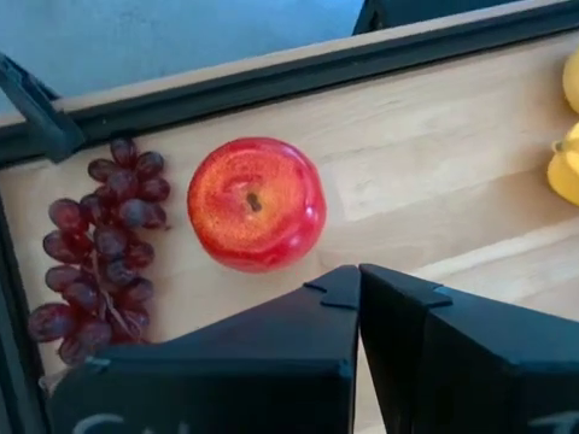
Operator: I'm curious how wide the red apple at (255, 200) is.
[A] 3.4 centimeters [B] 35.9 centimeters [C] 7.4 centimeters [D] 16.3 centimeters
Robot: [C] 7.4 centimeters
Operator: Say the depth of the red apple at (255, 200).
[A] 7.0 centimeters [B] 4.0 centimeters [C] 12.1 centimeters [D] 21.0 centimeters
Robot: [D] 21.0 centimeters
